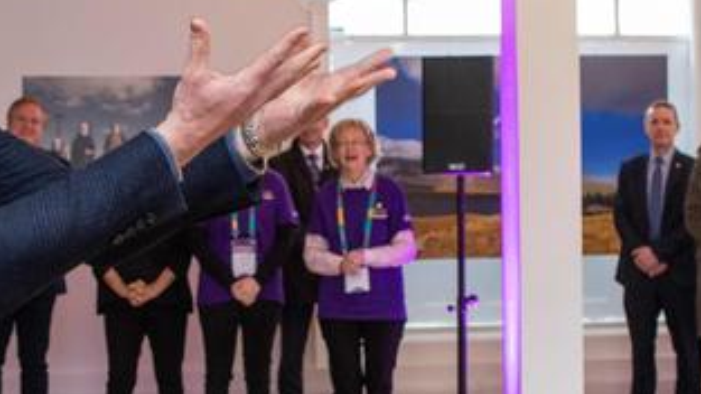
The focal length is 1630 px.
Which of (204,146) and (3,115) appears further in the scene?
(3,115)

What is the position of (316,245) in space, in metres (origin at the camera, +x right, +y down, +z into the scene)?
(-0.16, 0.23, 7.88)

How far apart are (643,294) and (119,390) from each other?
3.17m

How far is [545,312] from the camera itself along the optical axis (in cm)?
719

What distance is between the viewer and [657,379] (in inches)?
407

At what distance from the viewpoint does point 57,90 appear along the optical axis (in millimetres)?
10036

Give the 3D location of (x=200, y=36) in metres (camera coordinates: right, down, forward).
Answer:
(-0.18, -0.19, 1.96)

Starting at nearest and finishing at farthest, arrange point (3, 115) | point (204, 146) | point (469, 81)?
point (204, 146) < point (469, 81) < point (3, 115)

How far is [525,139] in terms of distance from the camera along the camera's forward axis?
23.4ft

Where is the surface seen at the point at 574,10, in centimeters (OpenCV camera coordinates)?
(100, -83, 718)

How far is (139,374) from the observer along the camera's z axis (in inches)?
398

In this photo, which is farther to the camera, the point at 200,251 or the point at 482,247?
the point at 482,247

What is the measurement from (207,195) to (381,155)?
8.53m

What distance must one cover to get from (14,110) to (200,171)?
6.92 meters

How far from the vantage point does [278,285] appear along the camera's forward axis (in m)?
8.11

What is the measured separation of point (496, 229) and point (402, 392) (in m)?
1.23

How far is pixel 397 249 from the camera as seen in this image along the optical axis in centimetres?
775

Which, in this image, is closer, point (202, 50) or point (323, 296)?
point (202, 50)

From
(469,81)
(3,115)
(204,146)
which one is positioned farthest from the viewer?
(3,115)

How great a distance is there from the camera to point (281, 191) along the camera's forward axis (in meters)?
8.07

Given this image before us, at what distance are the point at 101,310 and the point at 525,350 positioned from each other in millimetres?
2295

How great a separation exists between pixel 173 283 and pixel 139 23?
8.02ft

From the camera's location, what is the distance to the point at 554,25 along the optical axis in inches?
282
